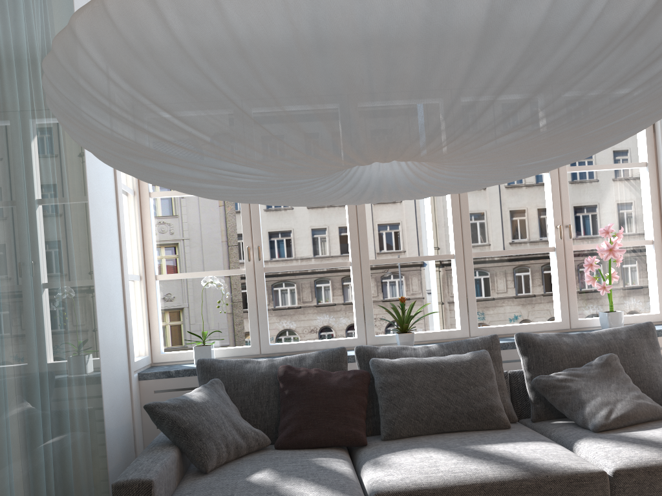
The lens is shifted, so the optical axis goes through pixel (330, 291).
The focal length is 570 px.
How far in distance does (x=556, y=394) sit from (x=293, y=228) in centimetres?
5762

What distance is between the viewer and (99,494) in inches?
100

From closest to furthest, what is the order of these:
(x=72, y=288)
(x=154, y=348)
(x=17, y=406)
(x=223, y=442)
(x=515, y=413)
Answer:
(x=17, y=406) → (x=72, y=288) → (x=223, y=442) → (x=515, y=413) → (x=154, y=348)

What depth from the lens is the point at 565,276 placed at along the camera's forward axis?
151 inches

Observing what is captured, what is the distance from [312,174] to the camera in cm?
124

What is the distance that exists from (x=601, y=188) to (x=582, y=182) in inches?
63.9

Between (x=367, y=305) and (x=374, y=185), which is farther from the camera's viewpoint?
(x=367, y=305)

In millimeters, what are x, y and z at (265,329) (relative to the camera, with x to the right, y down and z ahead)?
(-422, 250, 3680)

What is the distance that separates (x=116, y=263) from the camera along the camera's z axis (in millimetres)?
3047

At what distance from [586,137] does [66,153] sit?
2121 millimetres

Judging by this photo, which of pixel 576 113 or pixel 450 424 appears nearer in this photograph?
pixel 576 113

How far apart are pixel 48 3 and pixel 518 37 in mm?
2310

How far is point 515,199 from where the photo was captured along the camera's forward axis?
5125 cm

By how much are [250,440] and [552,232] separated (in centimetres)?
1681

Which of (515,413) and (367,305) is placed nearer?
(515,413)

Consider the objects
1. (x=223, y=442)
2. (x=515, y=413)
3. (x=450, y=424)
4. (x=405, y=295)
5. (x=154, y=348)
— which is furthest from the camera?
(x=405, y=295)

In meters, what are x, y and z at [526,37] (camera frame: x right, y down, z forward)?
(0.27, -0.35, 0.79)

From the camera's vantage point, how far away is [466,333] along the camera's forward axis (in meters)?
3.77

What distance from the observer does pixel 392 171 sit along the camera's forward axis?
1481mm

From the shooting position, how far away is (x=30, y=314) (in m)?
2.00

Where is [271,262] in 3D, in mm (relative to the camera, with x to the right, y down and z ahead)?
(-6309, -3001, 60316)

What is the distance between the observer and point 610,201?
48.0 m

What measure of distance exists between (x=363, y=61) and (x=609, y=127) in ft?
2.03
